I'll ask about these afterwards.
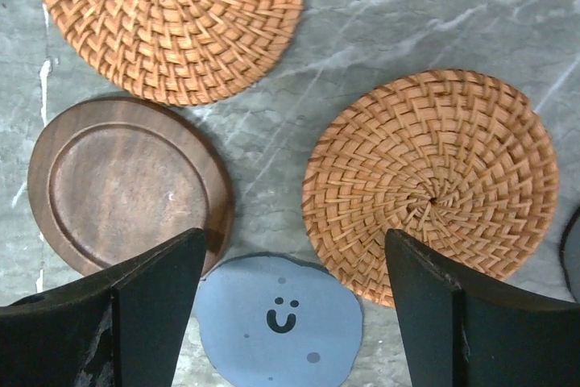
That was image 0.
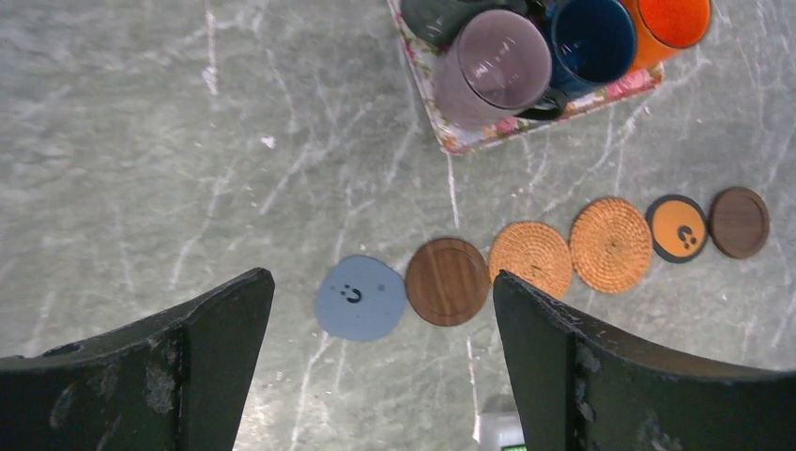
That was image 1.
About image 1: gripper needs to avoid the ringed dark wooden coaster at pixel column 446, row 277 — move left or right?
left
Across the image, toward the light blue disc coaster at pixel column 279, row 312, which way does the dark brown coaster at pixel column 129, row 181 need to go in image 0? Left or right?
right
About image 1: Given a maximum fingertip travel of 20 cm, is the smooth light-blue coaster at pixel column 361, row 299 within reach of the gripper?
no
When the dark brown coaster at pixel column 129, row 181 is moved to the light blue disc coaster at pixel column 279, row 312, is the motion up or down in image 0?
down
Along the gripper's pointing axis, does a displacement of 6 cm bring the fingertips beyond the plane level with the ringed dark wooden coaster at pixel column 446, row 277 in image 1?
no
